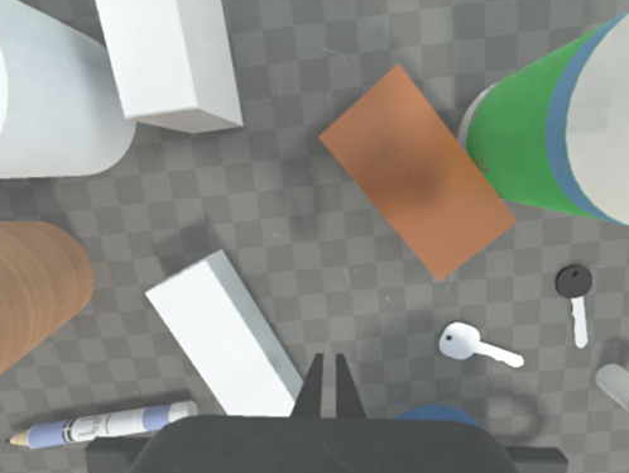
Which of the point at (591,410) and the bottle at (627,118) is at the front, depth-wise? The bottle at (627,118) is in front.
Range to the point at (327,156), in centimeters? 20.8 centimetres from the camera.
what is distance of the key at (471,343) to the camera
Measure in centimeters. About 21.8 centimetres.
Depth to the box at (166,42), please. Measure in centimeters. The camera is 14.0 centimetres from the box at (166,42).
Distance between the marker at (104,425) and the bottle at (627,118) please
Measure in centimeters. Around 29.7 centimetres.
